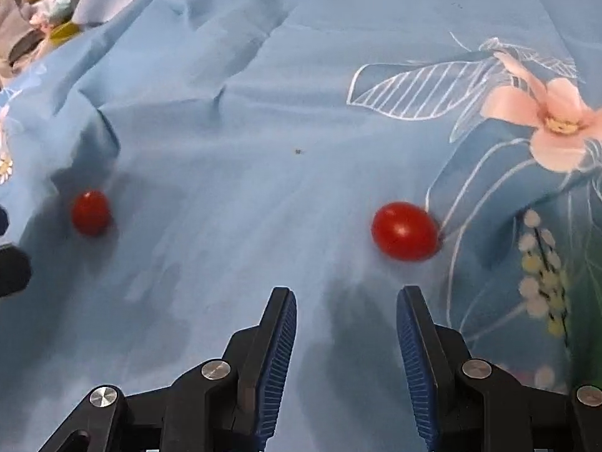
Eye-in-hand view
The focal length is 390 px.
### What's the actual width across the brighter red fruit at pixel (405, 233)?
2.9 cm

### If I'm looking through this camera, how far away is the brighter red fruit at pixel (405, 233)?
16.2 cm

